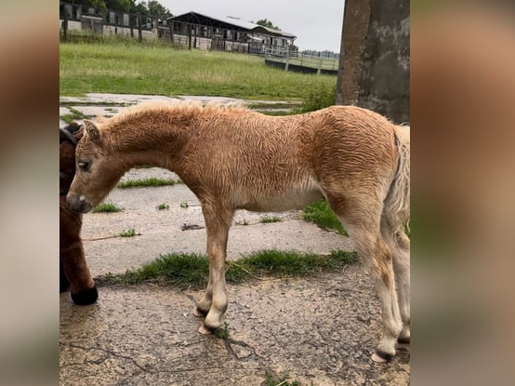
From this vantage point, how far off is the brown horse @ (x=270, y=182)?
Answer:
216.7 cm or so.
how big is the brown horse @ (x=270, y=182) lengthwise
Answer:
around 116.0 cm
